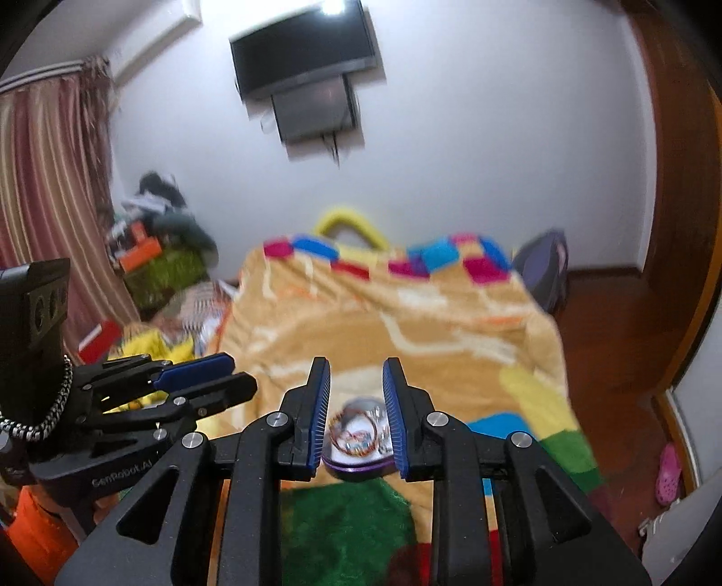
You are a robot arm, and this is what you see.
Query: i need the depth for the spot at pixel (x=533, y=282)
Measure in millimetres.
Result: 1140
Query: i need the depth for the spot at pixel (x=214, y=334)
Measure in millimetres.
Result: 708
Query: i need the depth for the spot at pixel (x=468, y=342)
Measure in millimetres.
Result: 420
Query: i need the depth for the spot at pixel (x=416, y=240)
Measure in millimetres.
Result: 1481
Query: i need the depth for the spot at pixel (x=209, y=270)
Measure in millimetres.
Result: 1852
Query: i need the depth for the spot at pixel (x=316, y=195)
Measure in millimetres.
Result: 1443
